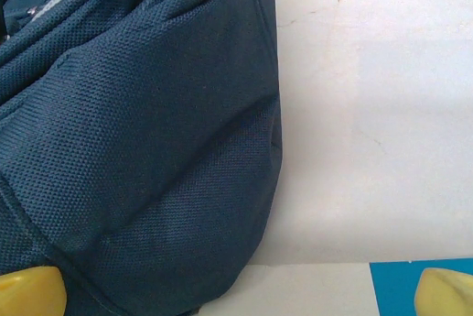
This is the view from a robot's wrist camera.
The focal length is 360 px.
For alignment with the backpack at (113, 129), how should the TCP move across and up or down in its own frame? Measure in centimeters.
3.5 centimeters left, then 3.6 centimeters up.
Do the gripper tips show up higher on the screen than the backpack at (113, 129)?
No.
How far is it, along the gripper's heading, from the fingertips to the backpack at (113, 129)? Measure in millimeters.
About 22 millimeters.
